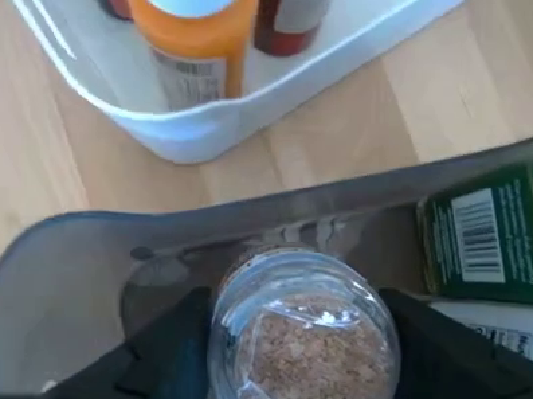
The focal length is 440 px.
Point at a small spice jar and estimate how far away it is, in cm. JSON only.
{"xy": [304, 358], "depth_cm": 7.9}
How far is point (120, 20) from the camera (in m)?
0.188
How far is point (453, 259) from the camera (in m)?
0.150
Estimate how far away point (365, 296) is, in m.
0.087
